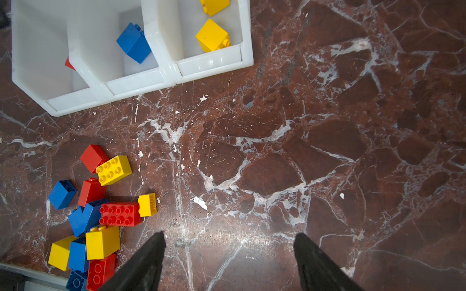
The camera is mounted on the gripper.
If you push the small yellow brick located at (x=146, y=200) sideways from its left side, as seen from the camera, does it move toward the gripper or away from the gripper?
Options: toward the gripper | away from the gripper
toward the gripper
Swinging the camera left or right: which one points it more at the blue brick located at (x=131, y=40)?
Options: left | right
left
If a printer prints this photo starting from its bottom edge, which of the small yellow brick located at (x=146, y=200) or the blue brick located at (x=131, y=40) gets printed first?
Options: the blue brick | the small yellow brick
the small yellow brick
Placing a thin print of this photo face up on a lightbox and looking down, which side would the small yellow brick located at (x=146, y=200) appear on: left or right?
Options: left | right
left
